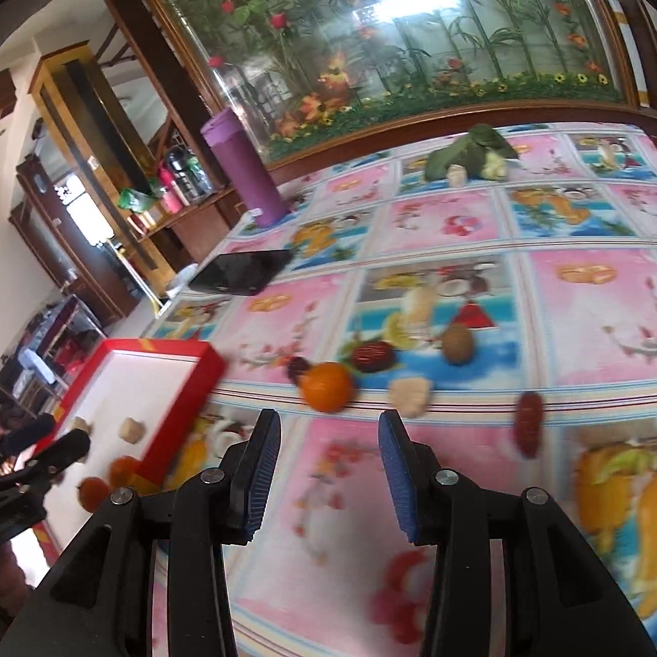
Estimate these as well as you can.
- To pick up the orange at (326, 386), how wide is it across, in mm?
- 30 millimetres.
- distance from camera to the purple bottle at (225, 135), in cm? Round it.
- 39 centimetres.
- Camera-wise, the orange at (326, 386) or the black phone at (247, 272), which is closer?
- The orange.
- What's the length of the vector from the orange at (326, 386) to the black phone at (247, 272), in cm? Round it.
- 24 centimetres.
